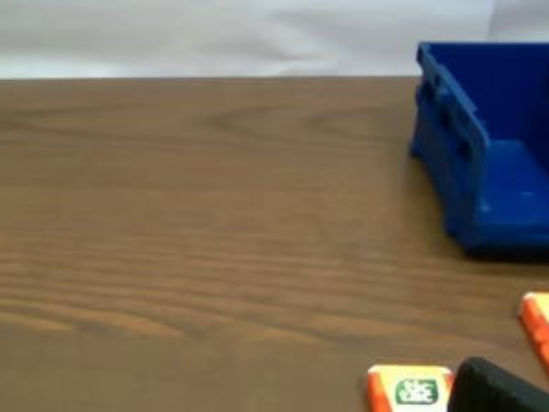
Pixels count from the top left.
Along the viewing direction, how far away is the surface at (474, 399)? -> 9.5 centimeters
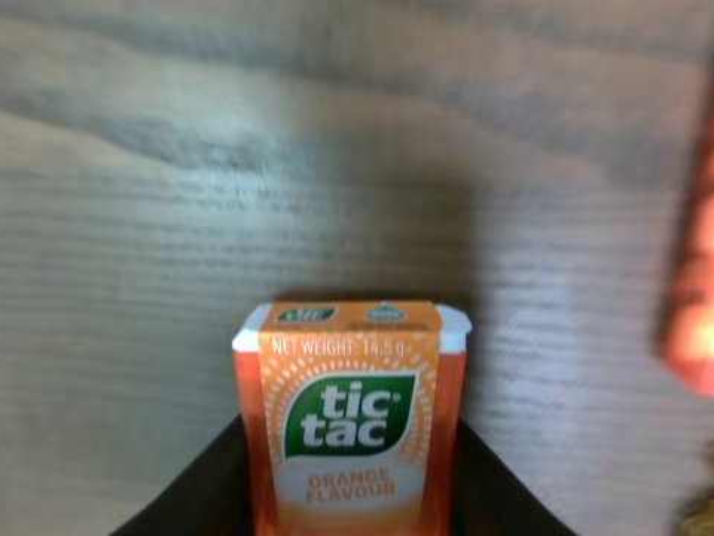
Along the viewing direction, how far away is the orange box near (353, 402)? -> 7.7 centimeters
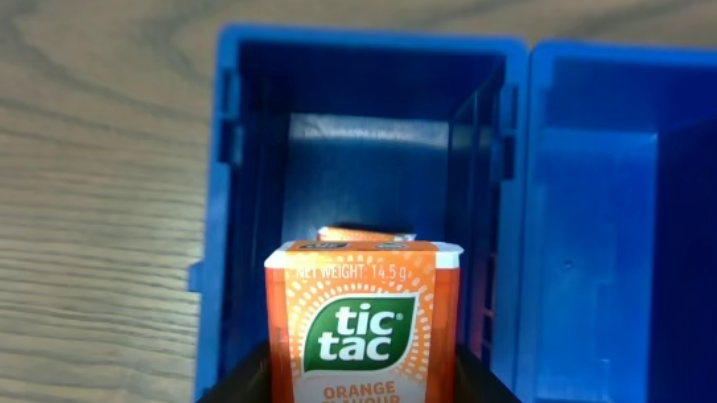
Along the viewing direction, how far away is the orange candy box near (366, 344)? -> 7.4 centimeters
